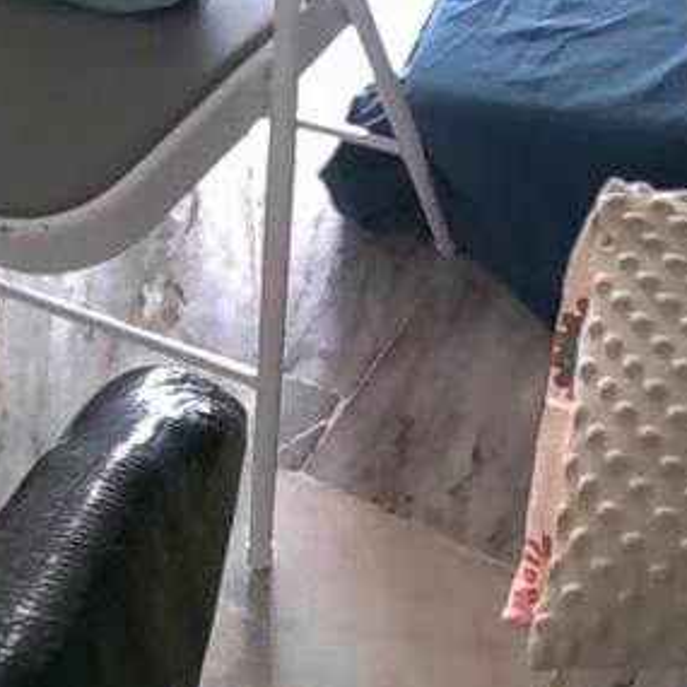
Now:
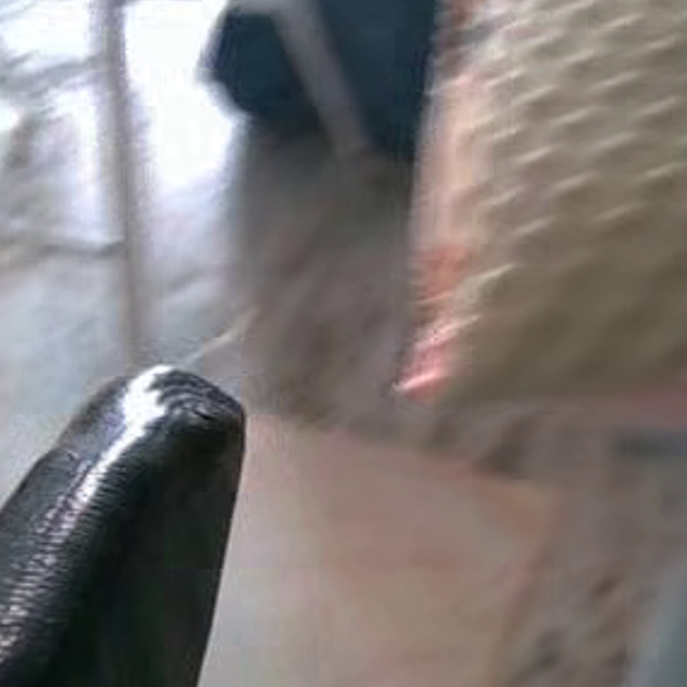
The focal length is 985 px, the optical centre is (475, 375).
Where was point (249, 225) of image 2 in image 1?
[351, 315]
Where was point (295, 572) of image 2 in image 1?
[373, 636]
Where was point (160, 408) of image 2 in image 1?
on the gripper
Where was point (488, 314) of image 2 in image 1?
[566, 615]
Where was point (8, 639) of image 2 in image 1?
on the gripper
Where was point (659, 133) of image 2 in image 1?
out of view
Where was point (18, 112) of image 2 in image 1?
hidden
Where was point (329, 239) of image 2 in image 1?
[419, 338]
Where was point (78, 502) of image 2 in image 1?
on the gripper
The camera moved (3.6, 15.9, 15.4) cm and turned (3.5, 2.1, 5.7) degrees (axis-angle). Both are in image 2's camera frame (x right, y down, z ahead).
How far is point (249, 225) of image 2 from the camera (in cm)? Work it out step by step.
In image 1: (351, 315)
Lens distortion: small
With the camera's turn undone = (351, 315) rotated by (-3.5, -2.1, -5.7) degrees = (312, 389)
Parallax in y = 389 - 225 = 164 px
Pixels from centre = 389 - 375 = 14 px
Depth = (focal length × move down - pixels from centre × move ahead) / parallax = (985 × 15.9 - 14 × 15.4) / 164 = (15661.5 - 215.6) / 164 = 15445.9 / 164 = 94.2 cm
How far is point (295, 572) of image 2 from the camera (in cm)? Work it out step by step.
In image 1: (373, 636)
Lens distortion: small
With the camera's turn undone = (373, 636) rotated by (-3.5, -2.1, -5.7) degrees = (364, 714)
Parallax in y = 714 - 572 = 142 px
Pixels from centre = 714 - 375 = 339 px
Depth = (focal length × move down - pixels from centre × move ahead) / parallax = (985 × 15.9 - 339 × 15.4) / 142 = (15661.5 - 5220.6) / 142 = 10440.9 / 142 = 73.5 cm
